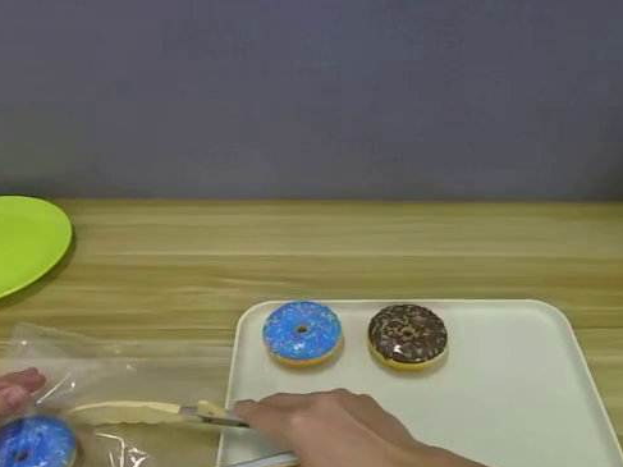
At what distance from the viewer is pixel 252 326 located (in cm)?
53.0

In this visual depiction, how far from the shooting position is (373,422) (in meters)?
0.377

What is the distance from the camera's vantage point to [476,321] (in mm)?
523

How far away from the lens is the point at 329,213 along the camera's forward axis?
2.242 ft

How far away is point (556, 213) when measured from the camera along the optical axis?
662 mm

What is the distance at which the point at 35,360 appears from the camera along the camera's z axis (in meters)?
0.483

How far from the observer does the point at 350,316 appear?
1.787ft

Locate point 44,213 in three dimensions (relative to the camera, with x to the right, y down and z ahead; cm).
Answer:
(-27.4, -2.3, 61.5)

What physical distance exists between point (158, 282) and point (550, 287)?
0.394 meters

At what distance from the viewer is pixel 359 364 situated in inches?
19.95

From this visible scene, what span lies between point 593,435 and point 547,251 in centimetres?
23.8

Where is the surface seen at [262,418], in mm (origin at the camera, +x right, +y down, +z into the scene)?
(-33, 139, 393)

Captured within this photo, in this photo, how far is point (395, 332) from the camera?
49.6cm

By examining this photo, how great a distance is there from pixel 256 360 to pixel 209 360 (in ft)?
0.137

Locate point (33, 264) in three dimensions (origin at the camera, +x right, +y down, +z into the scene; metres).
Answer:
(-0.269, 0.033, 0.577)
